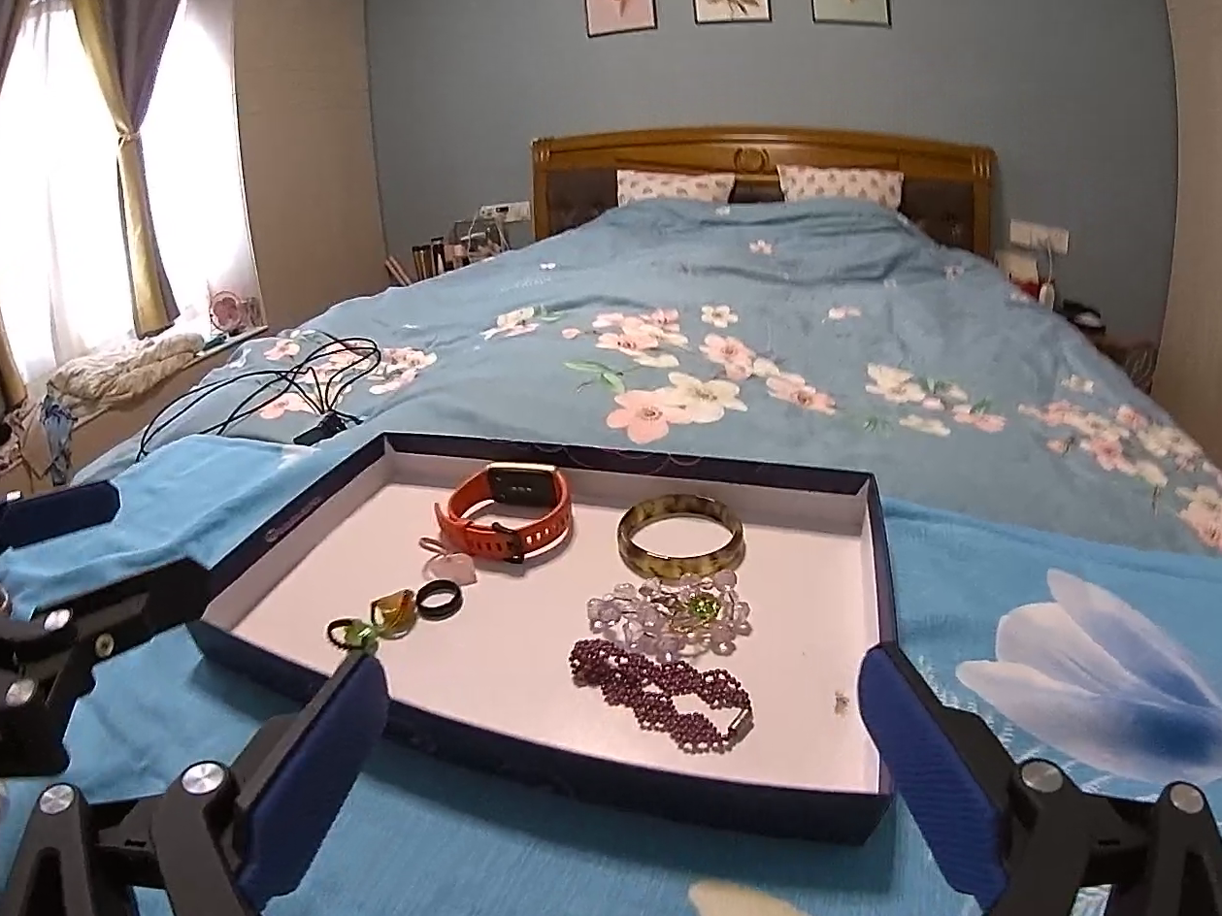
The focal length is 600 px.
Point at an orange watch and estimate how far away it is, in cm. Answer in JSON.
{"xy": [500, 482], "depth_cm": 32.6}
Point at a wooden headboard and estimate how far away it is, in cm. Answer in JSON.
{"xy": [947, 180], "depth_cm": 164.2}
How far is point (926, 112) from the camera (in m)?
1.624
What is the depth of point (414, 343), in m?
1.020
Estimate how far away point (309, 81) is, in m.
1.951
